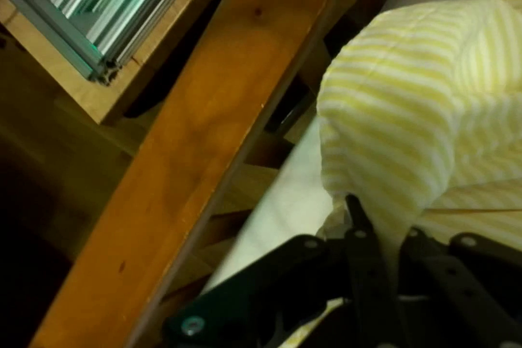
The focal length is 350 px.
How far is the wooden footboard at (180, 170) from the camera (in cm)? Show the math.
Actual size ~ 6.6 cm
Edge pixels: (140, 145), (219, 194)
Size in pixels = sqrt((219 - 140)**2 + (194 - 145)**2) = 93 px
Distance from the camera = focal length * actual size / size in pixels = 350 * 6.6 / 93 = 24.8 cm
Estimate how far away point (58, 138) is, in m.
1.384
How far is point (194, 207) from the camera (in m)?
0.236
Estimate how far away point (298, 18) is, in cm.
22.2
